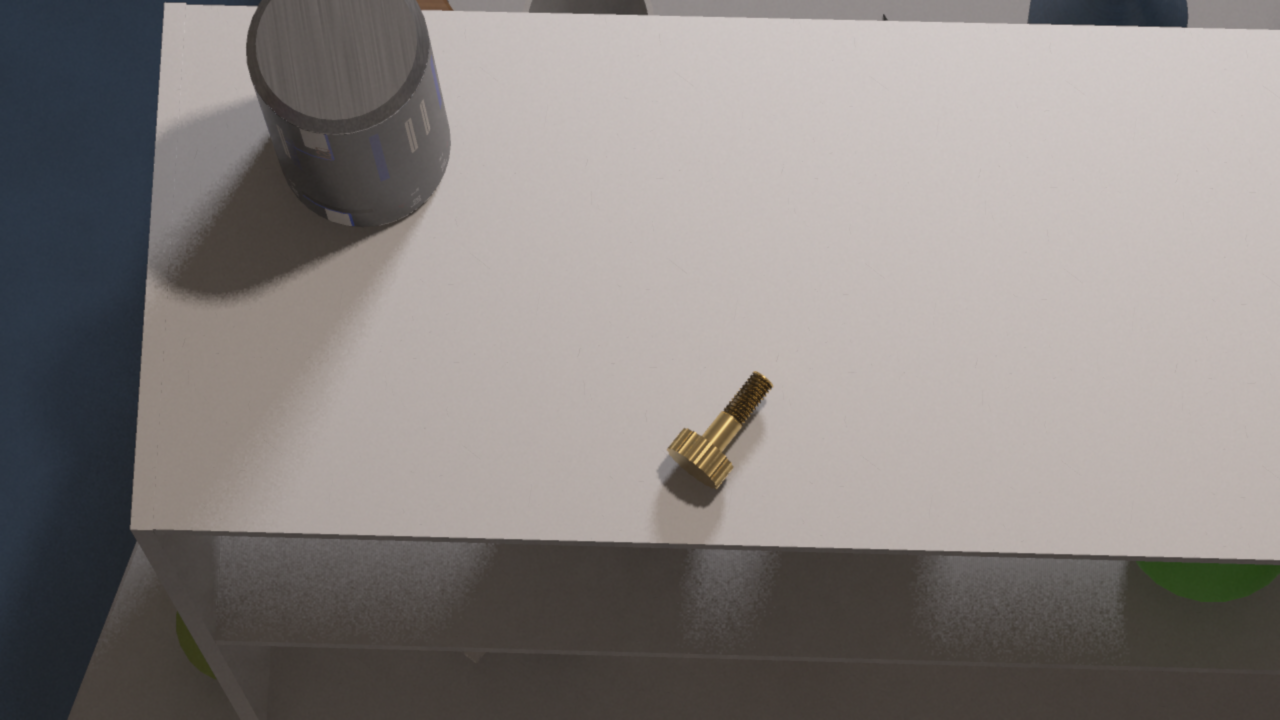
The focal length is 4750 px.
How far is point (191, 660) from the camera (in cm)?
235.9
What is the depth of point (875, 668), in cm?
216.8
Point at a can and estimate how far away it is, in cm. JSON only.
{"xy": [351, 105], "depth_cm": 169.6}
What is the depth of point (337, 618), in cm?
197.7
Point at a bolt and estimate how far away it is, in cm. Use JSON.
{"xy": [718, 435], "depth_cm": 176.8}
